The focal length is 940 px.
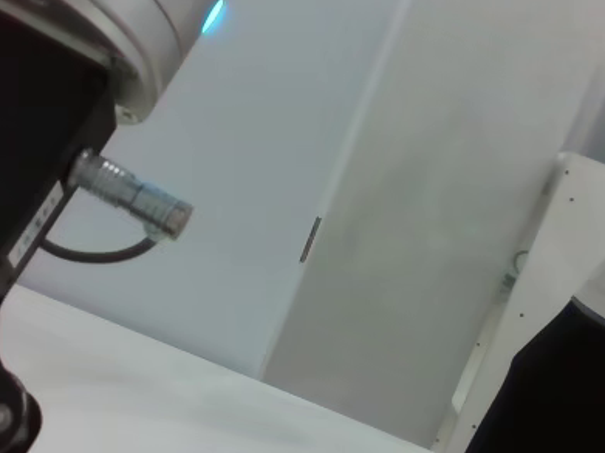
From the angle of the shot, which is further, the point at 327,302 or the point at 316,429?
the point at 327,302

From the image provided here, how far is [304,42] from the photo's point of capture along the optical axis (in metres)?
0.807

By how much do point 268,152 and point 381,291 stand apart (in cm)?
98.8

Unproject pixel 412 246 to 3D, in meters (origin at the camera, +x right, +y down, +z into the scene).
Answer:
(0.206, 0.038, 1.760)

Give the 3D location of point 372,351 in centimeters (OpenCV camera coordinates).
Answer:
(13.4, 24.1, 179.8)

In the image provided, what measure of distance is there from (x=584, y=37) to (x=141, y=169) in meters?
1.127

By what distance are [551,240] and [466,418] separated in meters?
0.376

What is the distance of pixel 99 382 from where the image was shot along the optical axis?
26.07 inches

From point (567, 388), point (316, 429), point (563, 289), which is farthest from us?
point (563, 289)

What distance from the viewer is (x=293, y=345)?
1.774 meters

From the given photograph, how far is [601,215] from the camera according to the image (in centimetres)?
169.8

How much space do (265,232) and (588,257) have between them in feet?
3.401

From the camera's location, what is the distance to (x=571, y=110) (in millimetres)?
1734

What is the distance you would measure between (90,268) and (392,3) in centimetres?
34.7

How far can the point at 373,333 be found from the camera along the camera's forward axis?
179.0 centimetres

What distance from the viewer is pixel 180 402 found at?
0.686 m

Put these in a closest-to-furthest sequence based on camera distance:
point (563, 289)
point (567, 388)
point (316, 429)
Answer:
point (316, 429)
point (567, 388)
point (563, 289)

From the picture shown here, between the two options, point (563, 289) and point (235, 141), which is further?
point (563, 289)

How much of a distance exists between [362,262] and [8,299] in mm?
1038

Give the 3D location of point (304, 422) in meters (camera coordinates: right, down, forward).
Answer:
(0.001, 0.160, 0.755)

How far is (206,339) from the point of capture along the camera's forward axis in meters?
0.839

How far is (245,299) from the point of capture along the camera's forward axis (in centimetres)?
83.5
